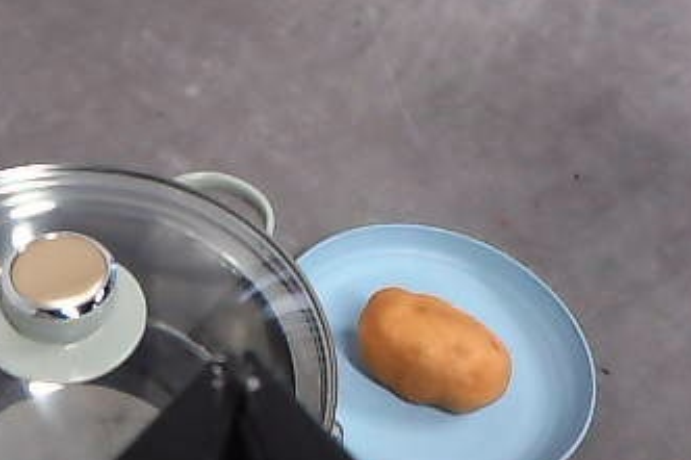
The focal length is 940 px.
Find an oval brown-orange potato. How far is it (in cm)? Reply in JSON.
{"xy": [433, 352], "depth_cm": 54.2}
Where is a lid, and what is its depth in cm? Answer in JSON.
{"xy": [44, 363], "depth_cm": 37.6}
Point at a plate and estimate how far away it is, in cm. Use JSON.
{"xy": [494, 450], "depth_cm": 55.5}
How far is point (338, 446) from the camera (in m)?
0.100
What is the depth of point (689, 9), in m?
0.942
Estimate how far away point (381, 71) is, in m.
0.823
